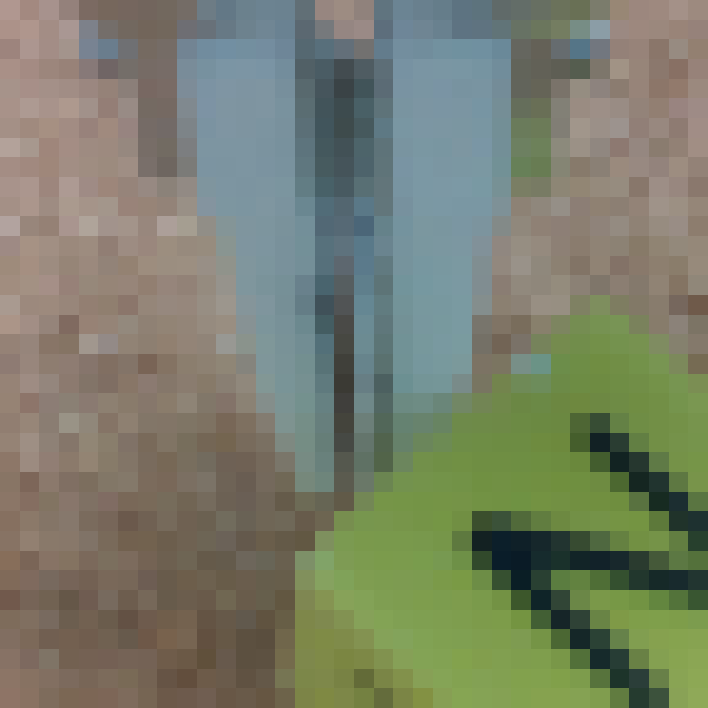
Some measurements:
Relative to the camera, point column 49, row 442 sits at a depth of 9.0 inches.
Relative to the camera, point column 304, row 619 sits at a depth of 6.8 inches.
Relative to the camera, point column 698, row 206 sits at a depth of 9.3 inches.
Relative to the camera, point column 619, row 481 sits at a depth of 6.5 inches.
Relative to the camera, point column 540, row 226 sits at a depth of 9.4 inches.
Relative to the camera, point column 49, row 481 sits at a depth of 8.8 inches.
